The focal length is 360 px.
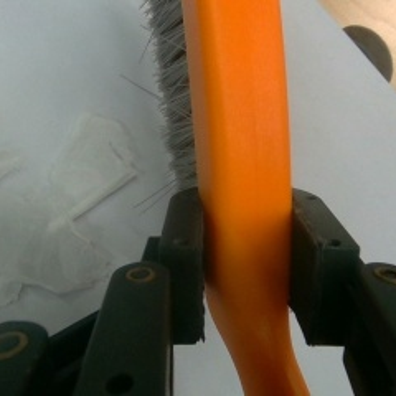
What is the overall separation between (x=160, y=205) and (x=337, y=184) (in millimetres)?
99

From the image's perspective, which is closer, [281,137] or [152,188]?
[281,137]

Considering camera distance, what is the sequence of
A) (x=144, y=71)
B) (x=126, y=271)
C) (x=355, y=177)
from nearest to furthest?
(x=126, y=271) → (x=144, y=71) → (x=355, y=177)

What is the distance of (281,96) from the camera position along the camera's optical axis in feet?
0.28

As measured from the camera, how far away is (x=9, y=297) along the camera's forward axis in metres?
0.15

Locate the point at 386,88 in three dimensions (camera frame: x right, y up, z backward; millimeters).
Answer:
(115, 67, -212)

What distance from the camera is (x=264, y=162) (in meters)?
0.09

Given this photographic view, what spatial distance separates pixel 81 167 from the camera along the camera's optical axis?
167 mm

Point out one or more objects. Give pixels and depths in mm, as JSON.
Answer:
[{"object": "orange handle", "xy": [241, 166], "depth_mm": 85}]

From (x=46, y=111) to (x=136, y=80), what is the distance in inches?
1.74

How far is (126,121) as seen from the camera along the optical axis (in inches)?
6.85

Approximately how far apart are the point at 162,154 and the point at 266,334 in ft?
0.35

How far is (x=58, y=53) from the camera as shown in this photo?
6.70 inches

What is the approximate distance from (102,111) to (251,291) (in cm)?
12.0

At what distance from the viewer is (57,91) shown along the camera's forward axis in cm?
16.8

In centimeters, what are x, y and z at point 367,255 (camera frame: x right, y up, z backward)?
(9.5, -3.2, -19.7)

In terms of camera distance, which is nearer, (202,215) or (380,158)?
(202,215)

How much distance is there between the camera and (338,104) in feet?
0.67
